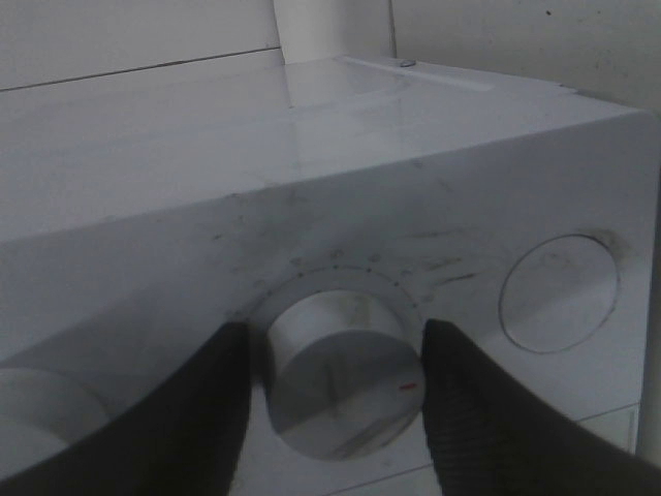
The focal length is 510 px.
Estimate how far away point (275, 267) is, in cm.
12.0
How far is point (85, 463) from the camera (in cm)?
6.6
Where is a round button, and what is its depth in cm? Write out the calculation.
Position in the image: (558, 296)
Endpoints: (509, 337), (607, 250)
Span in the image = √((607 − 509)² + (337 − 250)²) = 131 px
Physical span ≈ 3.5 cm
Depth = focal length × physical span ÷ span in the image = 510 × 3.5 ÷ 131 = 13.6 cm
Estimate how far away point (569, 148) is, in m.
0.127
